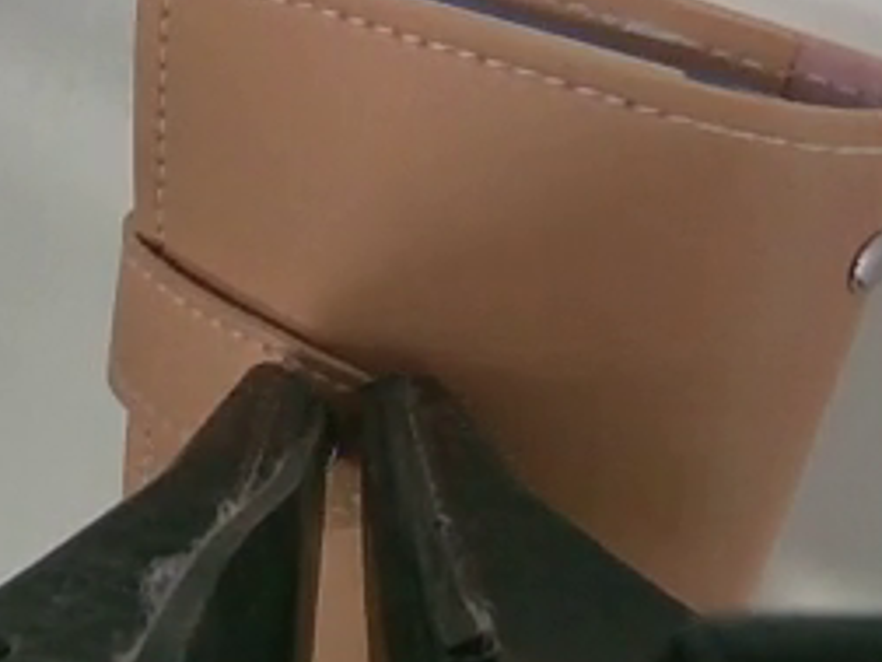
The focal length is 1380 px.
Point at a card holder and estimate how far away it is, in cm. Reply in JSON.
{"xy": [579, 194], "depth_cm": 13.2}
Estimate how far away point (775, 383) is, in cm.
13.6
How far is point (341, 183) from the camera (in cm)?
14.4
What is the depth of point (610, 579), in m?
0.085
